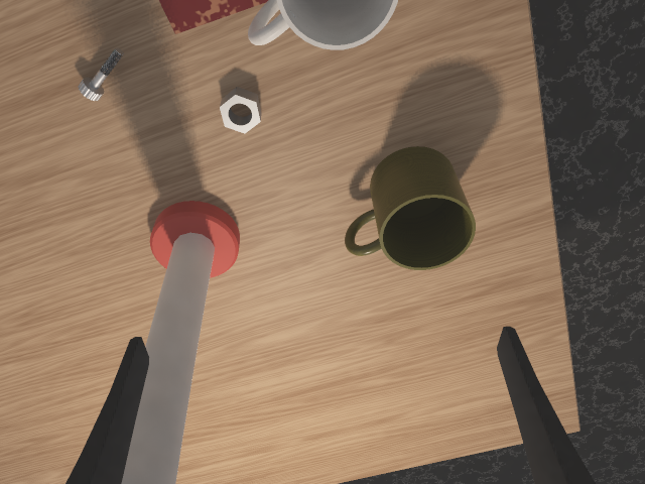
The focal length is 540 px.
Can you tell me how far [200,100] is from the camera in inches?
18.79

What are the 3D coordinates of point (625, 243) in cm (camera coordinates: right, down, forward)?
(78.5, 0.4, 140.4)

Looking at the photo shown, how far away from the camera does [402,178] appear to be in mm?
479

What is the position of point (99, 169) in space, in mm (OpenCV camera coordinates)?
(-214, -69, 518)

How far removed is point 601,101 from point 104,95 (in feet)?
3.439

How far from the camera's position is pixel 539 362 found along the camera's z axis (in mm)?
729

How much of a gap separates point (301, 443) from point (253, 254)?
1.265 ft

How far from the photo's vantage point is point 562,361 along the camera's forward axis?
0.730 m

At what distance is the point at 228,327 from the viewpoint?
664 millimetres

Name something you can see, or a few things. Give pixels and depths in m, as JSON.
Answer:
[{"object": "bolt", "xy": [94, 84], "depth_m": 0.451}, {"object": "mug", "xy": [418, 222], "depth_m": 0.555}, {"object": "nut", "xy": [237, 120], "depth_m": 0.481}]

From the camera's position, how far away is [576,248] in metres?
1.409

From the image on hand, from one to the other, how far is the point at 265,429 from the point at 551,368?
417mm

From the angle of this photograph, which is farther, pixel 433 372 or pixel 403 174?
pixel 433 372

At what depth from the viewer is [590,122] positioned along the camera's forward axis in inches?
46.44

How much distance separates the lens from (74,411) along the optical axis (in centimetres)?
76.3

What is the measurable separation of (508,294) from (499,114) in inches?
9.49

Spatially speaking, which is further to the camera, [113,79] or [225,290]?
[225,290]

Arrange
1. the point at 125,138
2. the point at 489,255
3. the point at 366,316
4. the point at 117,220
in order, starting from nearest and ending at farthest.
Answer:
the point at 125,138 < the point at 117,220 < the point at 489,255 < the point at 366,316
